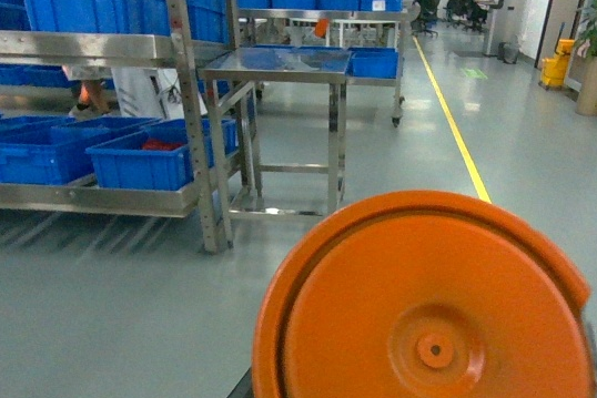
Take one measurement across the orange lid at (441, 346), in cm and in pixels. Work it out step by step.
True span ≈ 4.9 cm
Endpoints: (254, 346), (587, 346)
Span in the image = 587 − 254 = 333 px
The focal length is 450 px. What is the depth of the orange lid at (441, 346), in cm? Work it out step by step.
Distance from the camera = focal length × true span ÷ span in the image = 450 × 4.9 ÷ 333 = 6.6 cm
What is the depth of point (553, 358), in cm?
6.6
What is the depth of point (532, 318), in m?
0.066
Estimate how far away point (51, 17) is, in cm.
140.6
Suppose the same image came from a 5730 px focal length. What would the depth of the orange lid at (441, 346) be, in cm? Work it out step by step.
Distance from the camera = focal length × true span ÷ span in the image = 5730 × 4.9 ÷ 333 = 84.3 cm
